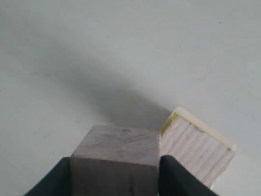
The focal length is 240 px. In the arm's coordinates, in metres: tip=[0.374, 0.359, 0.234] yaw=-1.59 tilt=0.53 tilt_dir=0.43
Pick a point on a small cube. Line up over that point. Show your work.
Small cube: pixel (115, 180)
Spot straight below the gripper: (117, 175)
Offset right in the picture: about 0.003 m
Offset up in the picture: about 0.001 m
Picture right, in the arm's axes = (cos(yaw), sin(yaw)) = (cos(-1.59), sin(-1.59)) = (-0.019, -1.000)
Picture up, in the arm's axes = (-sin(yaw), cos(yaw)) = (1.000, -0.019)
Move = offset right * picture right + offset up * picture up = 0.003 * (-0.019, -1.000) + 0.001 * (1.000, -0.019) = (0.001, -0.003) m
New position = tip + move = (0.374, 0.359) + (0.001, -0.003) = (0.375, 0.356) m
Distance to move = sqrt(0.001^2 + (-0.003)^2) = 0.003 m
Lined up already (within 0.02 m)? 0.003 < 0.02, so yes
